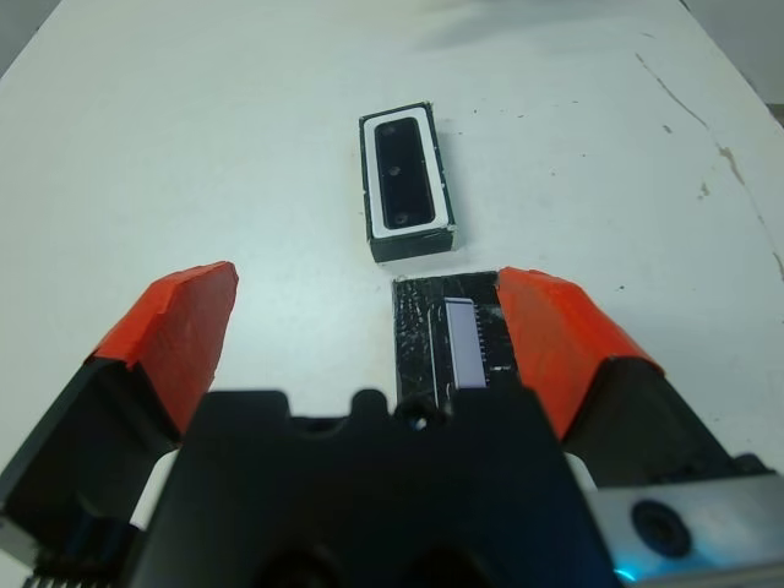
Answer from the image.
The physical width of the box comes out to 1.8 inches.
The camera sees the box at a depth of 8.6 inches.
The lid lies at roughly 6.4 inches from the camera.
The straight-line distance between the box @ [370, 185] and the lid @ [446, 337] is 4.2 inches.
